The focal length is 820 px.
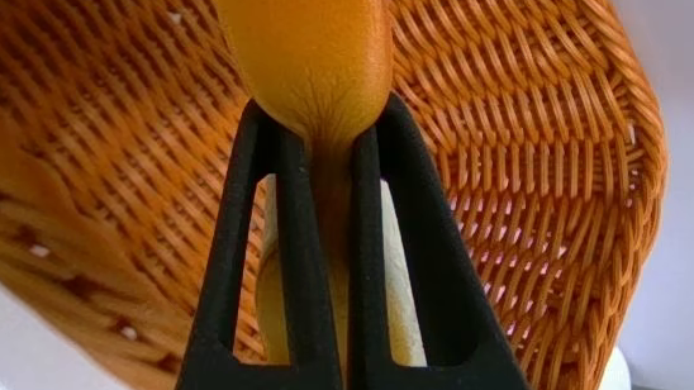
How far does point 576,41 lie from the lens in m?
0.29

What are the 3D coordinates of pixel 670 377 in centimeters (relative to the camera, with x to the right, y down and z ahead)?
(17.4, 9.9, 48.1)

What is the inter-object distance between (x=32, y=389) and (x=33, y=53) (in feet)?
0.31

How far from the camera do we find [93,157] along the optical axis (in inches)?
9.21

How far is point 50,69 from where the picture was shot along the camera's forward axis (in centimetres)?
22.3

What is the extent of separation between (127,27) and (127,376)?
0.402 feet

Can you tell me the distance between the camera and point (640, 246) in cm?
29.7

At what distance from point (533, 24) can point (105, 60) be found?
0.475 feet

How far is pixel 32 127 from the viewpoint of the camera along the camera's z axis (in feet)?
0.72

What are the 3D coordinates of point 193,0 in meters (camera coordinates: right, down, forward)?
(-0.049, -0.061, 0.253)

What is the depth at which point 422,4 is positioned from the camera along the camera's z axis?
288 millimetres

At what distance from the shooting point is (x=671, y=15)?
0.939 feet

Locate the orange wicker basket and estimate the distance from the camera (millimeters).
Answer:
(504, 0), 280 millimeters

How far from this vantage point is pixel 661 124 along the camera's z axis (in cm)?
31.2
